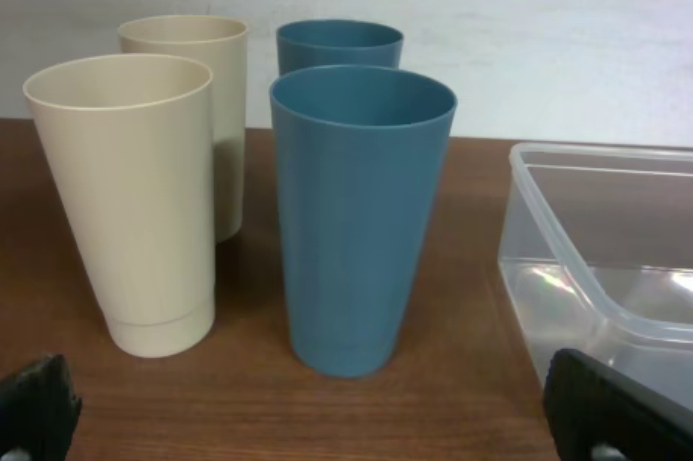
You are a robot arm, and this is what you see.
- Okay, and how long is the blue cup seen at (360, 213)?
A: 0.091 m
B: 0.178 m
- B
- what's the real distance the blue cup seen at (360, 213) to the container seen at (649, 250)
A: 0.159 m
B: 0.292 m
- B
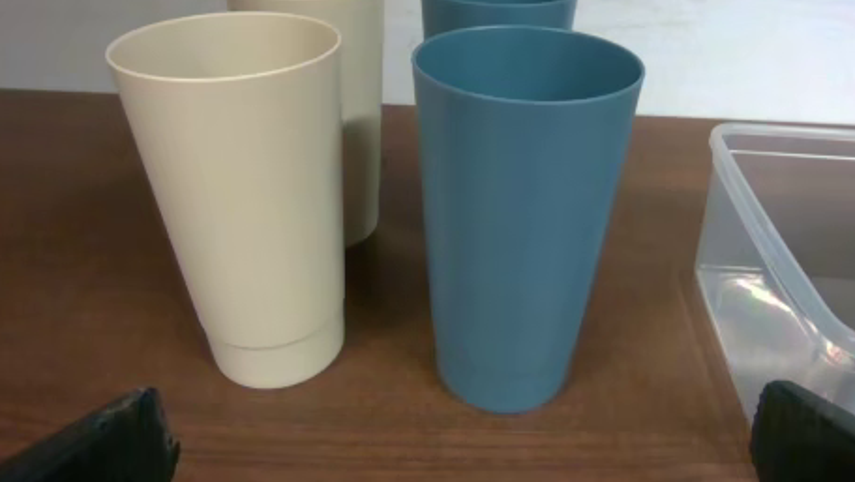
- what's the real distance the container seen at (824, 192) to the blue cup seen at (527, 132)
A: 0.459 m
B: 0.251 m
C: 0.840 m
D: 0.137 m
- B
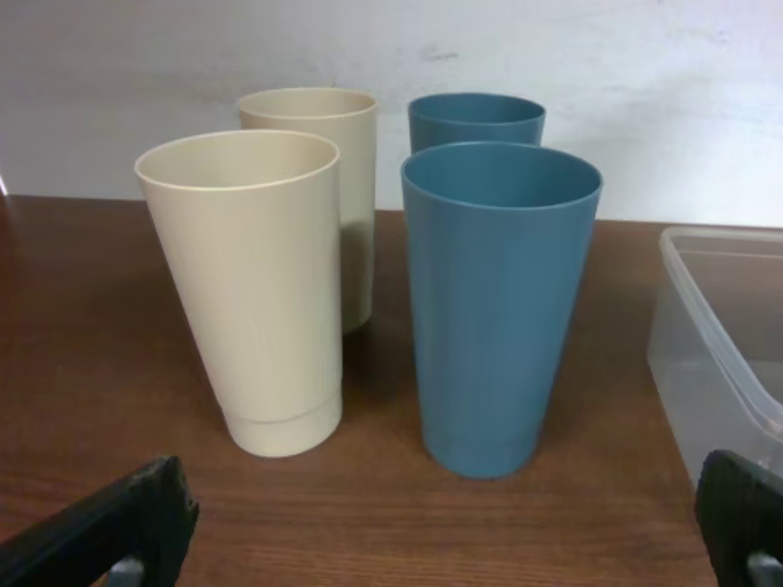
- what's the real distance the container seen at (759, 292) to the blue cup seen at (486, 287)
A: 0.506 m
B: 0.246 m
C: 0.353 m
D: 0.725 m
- B
